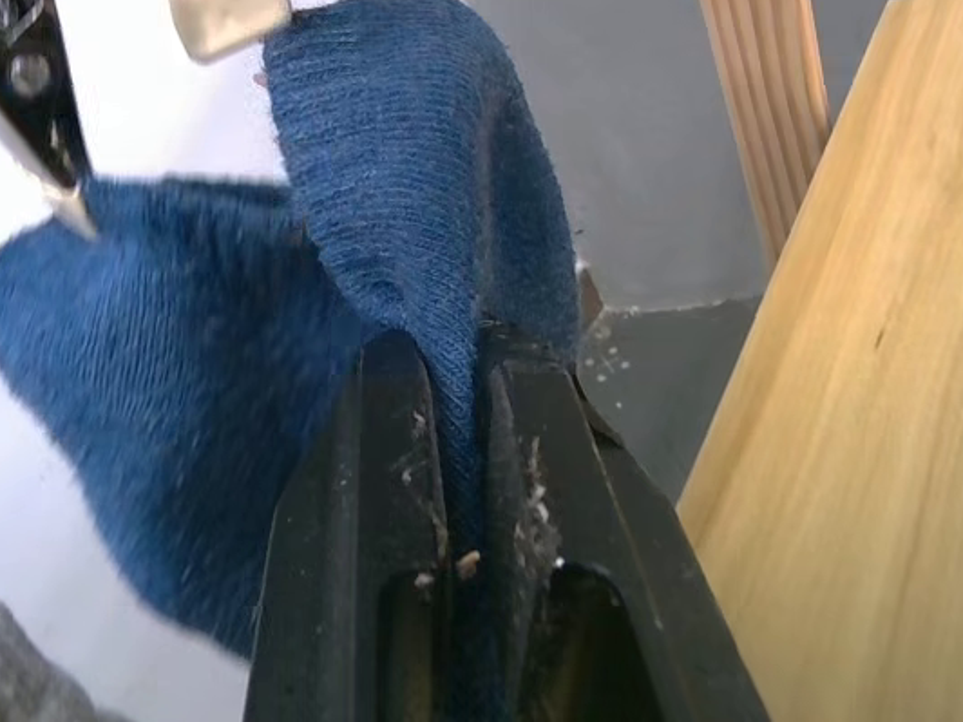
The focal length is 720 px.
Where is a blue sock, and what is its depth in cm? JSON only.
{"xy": [154, 379], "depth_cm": 9.4}
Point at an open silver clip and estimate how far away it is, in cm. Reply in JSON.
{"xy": [234, 8], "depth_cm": 9.8}
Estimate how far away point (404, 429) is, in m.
0.07
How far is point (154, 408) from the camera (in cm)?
9.4
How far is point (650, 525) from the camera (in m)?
0.06
